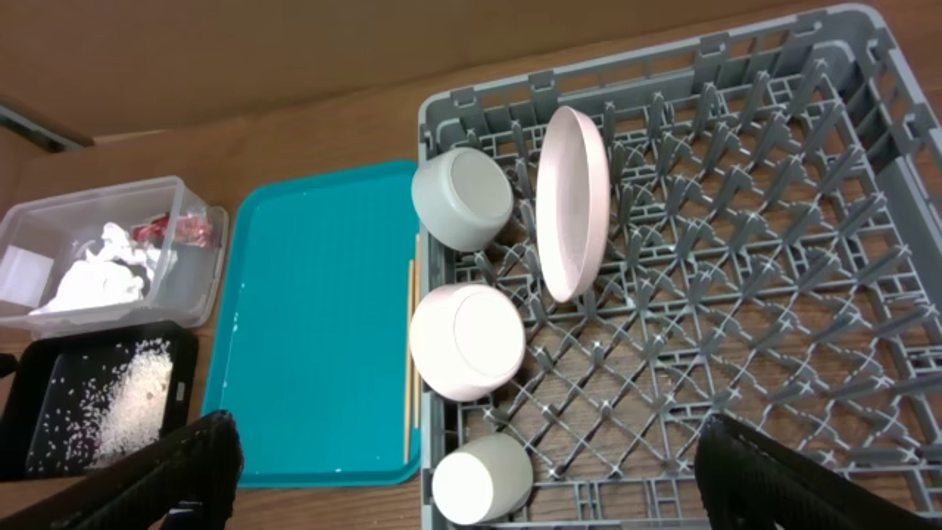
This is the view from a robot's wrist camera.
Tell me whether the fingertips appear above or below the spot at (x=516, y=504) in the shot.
The fingertips appear above the spot at (x=516, y=504) in the shot.
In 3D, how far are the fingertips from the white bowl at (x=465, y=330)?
The white bowl at (x=465, y=330) is 0.345 m away.
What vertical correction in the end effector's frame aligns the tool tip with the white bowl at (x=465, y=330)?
Go 0.167 m down.
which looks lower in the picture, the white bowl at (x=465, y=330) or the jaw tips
In the picture, the jaw tips appear lower than the white bowl at (x=465, y=330).
